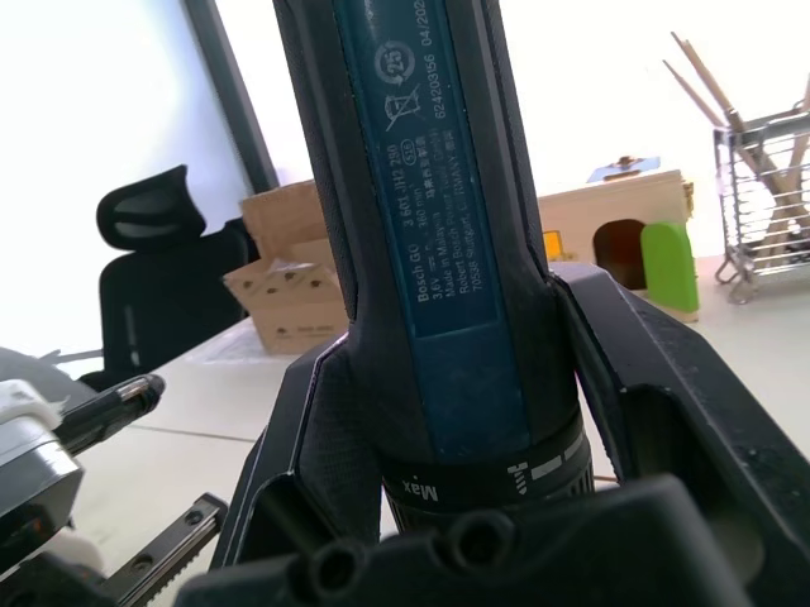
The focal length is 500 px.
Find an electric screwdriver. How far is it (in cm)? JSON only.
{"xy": [462, 363], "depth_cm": 7.2}
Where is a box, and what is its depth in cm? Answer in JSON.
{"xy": [287, 290], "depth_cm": 53.8}
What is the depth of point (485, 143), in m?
0.067
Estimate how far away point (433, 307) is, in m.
0.071
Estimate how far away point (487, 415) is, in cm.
7.4
